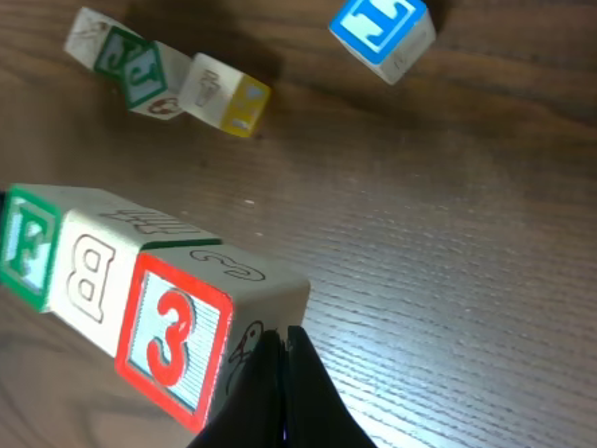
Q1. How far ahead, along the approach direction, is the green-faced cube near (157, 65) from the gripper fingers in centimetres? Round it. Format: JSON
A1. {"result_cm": 17}

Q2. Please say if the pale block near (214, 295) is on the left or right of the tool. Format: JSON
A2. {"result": "left"}

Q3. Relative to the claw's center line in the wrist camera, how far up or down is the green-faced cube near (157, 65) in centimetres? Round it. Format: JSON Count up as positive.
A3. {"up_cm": 4}

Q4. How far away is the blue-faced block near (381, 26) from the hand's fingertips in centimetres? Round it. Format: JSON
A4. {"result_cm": 14}

